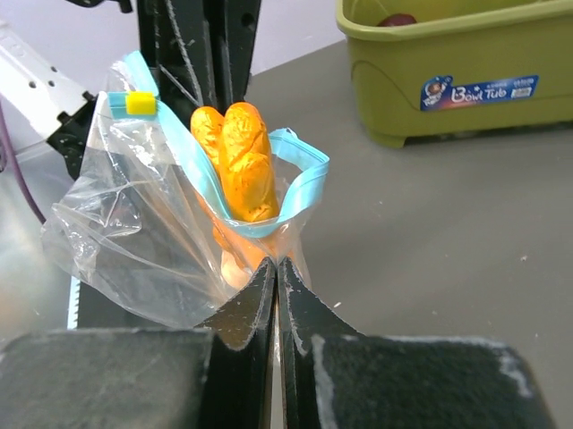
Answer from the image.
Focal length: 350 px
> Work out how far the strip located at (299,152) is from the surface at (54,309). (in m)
roughly 0.411 m
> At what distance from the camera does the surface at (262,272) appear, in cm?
roughly 12.6 cm
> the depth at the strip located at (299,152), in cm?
roughly 17.5 cm
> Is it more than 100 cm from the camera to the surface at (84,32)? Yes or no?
no
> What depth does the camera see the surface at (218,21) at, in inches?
roughly 7.4 in
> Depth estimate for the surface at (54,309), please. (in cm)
roughly 42.5 cm
